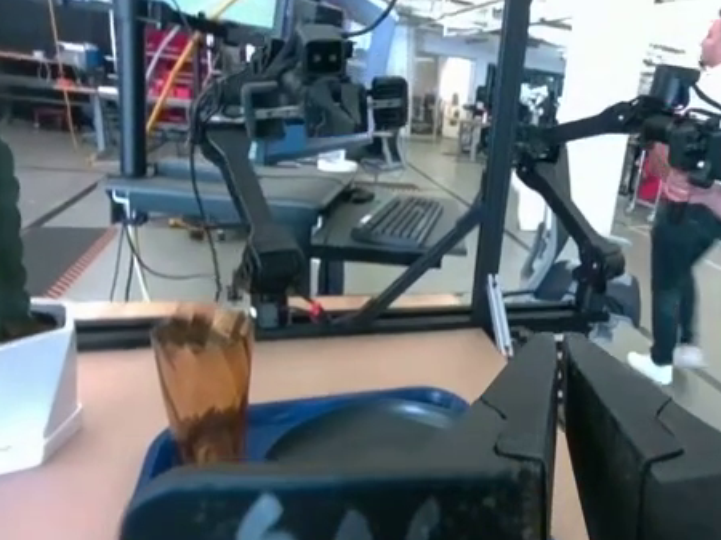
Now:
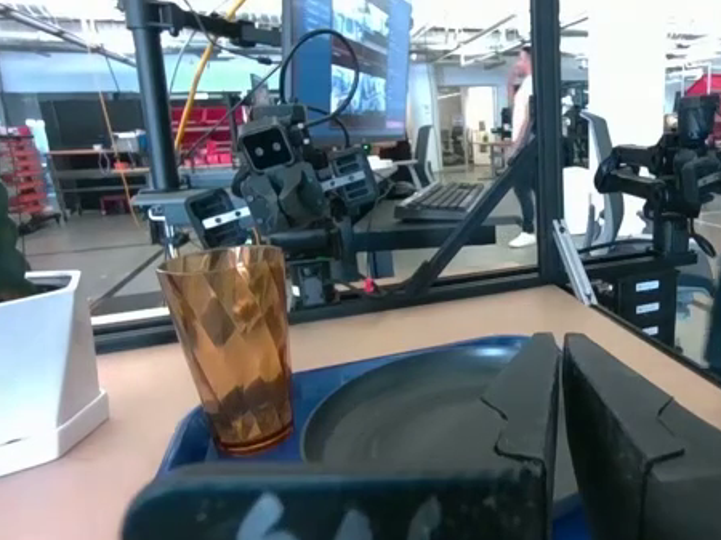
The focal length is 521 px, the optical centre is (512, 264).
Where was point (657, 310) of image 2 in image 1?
hidden
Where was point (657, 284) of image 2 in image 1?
hidden
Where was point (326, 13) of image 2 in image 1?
hidden
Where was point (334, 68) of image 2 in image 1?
hidden
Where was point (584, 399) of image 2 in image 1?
on the gripper
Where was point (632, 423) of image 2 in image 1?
on the gripper
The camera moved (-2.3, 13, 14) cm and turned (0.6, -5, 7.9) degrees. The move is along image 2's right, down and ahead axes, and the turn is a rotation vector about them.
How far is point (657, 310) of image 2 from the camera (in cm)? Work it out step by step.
Same point in image 1: hidden, so can't triangulate
Depth: about 108.1 cm
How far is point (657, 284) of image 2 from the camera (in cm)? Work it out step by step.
Same point in image 1: hidden, so can't triangulate
Depth: about 106.5 cm
